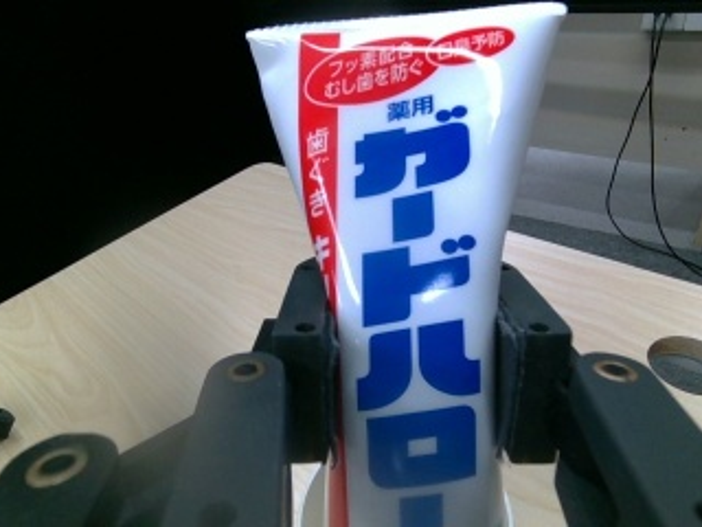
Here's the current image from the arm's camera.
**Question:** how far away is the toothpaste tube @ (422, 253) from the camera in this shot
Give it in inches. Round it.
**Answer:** Its depth is about 3 inches.

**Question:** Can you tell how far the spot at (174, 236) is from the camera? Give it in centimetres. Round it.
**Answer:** Estimated at 55 centimetres.

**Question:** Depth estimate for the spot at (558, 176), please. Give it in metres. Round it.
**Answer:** Roughly 1.51 metres.

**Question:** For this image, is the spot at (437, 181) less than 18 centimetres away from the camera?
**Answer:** Yes.

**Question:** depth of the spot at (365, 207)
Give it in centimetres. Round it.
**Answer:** About 8 centimetres from the camera.

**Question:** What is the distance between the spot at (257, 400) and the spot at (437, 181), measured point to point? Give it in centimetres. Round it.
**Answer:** ~4 centimetres

